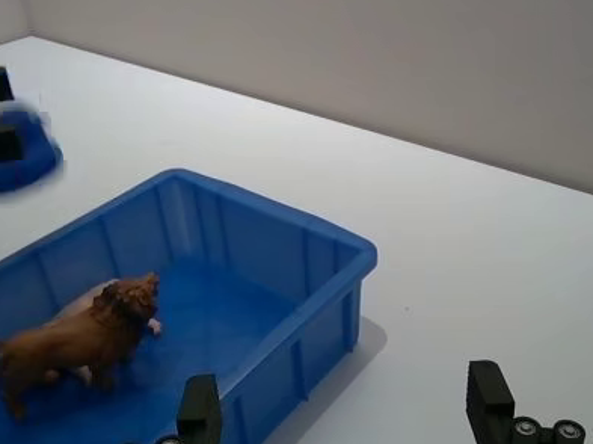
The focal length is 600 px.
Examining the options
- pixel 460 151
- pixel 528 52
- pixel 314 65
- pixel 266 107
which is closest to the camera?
pixel 528 52

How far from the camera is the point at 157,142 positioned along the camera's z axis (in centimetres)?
62.6

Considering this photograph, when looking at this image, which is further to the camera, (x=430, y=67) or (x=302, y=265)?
(x=430, y=67)

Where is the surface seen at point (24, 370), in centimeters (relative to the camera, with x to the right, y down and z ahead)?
(-14.6, 8.0, 32.4)

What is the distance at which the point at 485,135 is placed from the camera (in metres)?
0.554

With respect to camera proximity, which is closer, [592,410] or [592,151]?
[592,410]

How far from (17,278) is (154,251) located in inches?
3.97

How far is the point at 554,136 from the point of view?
512mm

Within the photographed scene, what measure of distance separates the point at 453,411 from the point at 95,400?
207 millimetres

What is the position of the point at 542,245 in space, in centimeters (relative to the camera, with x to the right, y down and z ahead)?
(19.2, 1.8, 45.2)

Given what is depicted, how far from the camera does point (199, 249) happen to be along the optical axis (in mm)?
450

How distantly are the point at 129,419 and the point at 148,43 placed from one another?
0.584 m

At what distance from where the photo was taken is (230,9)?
0.680m

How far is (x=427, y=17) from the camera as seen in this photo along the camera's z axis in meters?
0.535

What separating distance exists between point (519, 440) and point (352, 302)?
205 mm

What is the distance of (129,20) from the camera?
0.803 meters

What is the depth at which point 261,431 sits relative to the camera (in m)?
0.317

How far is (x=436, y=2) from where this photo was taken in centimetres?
52.3

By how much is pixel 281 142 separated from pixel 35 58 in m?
0.456

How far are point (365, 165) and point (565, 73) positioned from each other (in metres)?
0.191

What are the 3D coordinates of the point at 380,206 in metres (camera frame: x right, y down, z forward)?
(0.073, -0.014, 0.510)

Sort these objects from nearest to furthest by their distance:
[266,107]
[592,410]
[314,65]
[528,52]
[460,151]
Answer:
[592,410], [528,52], [460,151], [314,65], [266,107]

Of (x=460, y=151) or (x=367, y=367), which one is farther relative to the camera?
(x=460, y=151)
